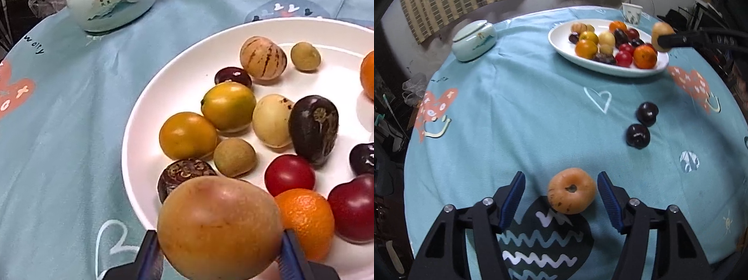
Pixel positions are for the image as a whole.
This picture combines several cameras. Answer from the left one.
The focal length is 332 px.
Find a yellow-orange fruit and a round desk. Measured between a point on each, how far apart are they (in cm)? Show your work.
Yellow-orange fruit: pixel (219, 230), depth: about 9.9 cm
Round desk: pixel (54, 148), depth: about 30.4 cm
Difference across the image: about 17.1 cm
Depth difference = 30.4 - 9.9 = 20.5 cm
Total distance = sqrt(difference across the image^2 + depth difference^2) = sqrt(17.1^2 + 20.5^2) = 26.7 cm
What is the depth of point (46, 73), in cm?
39.1
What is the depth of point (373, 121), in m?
0.241
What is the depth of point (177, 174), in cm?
21.8
